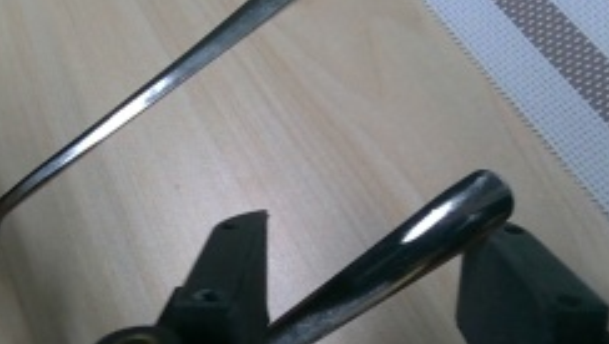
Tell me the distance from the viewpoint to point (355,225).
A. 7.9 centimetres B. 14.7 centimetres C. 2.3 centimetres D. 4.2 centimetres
B

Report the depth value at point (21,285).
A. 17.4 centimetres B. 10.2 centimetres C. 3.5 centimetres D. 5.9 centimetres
A

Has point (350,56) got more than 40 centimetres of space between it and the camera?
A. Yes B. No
B

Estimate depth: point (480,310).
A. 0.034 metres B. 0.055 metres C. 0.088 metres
C

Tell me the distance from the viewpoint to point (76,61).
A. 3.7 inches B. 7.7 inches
B

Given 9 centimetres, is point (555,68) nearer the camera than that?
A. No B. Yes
A

